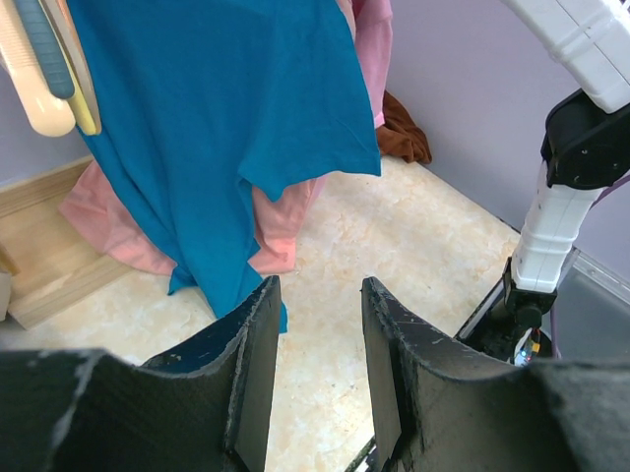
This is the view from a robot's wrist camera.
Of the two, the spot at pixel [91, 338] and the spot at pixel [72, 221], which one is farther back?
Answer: spot at pixel [72, 221]
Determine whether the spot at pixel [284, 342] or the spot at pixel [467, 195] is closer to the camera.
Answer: spot at pixel [284, 342]
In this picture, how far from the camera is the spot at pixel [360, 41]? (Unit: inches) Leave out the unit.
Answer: 19.6
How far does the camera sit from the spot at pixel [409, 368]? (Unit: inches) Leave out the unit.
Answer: 2.7
